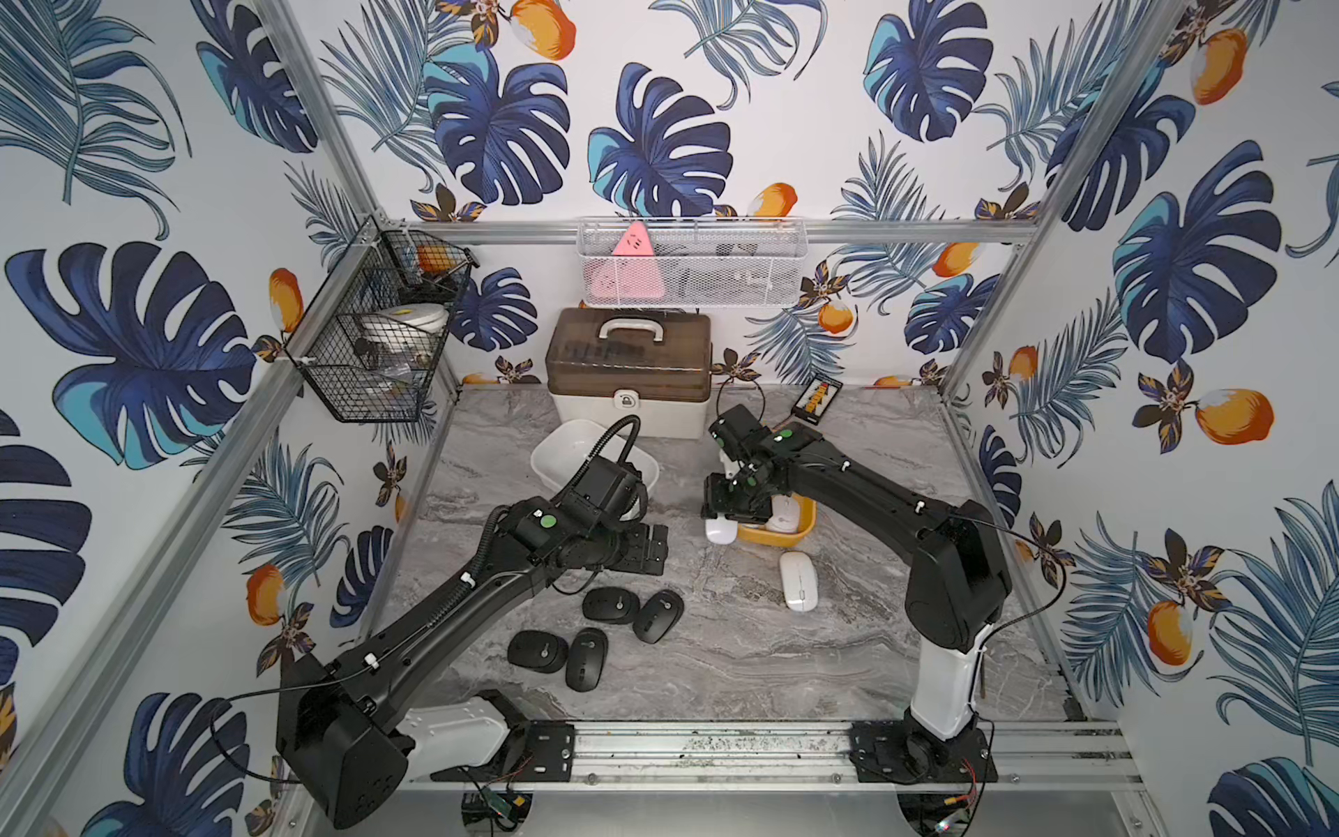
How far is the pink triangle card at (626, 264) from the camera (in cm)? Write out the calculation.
Endpoints: (626, 229), (626, 300)
True size: about 11.9 cm
Apparent size = 300 - 229 = 71 px
Focal length: about 520 px
Depth = focal length * true size / apparent size = 520 * 11.9 / 71 = 87.2 cm
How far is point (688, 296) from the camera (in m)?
0.93
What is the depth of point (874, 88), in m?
0.79
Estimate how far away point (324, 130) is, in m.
0.81
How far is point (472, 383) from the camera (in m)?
1.26
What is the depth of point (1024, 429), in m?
1.01
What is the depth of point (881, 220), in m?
0.95
